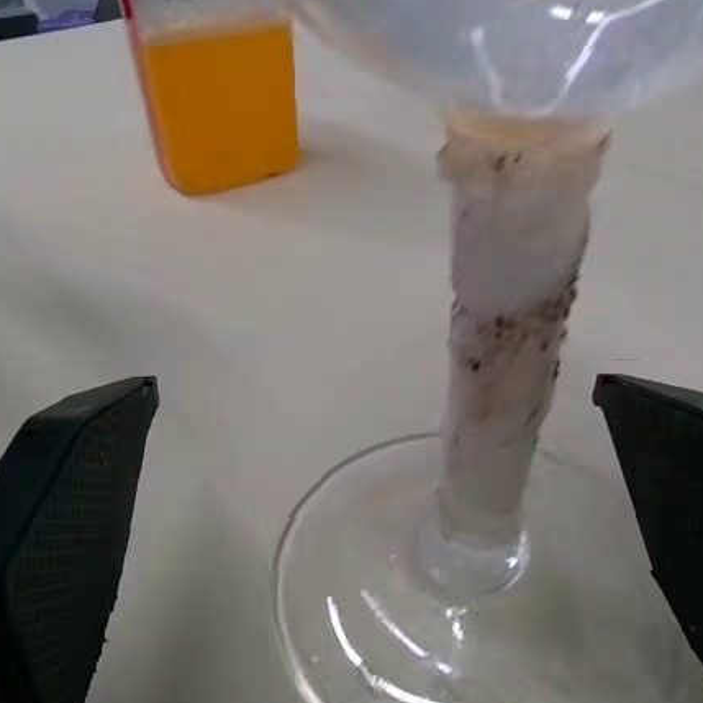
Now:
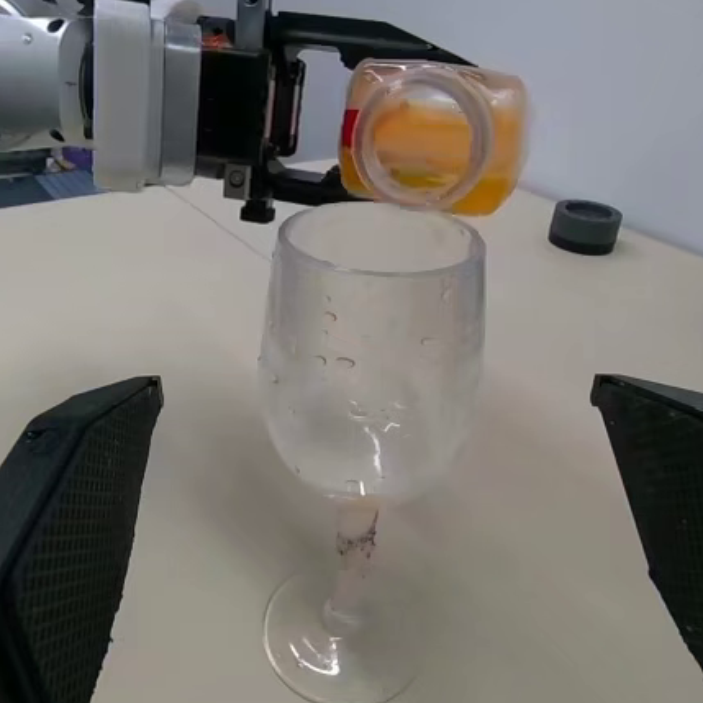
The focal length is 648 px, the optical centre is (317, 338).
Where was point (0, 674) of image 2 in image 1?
on the gripper
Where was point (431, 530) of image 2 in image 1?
hidden
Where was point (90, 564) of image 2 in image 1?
on the gripper
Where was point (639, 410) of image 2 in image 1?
on the gripper
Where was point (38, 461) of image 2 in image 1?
on the gripper
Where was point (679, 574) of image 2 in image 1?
on the gripper
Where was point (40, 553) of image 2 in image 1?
on the gripper
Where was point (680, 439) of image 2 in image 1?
on the gripper
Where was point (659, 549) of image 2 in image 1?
on the gripper
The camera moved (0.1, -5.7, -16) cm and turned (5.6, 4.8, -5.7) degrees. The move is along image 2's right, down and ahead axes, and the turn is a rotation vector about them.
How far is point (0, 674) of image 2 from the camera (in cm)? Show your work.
Match in image 1: it moves with the camera, so can't triangulate
Depth by eye ≈ 5.9 cm
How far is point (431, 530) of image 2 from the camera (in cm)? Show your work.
Match in image 1: hidden, so can't triangulate
Depth by eye ≈ 32.7 cm
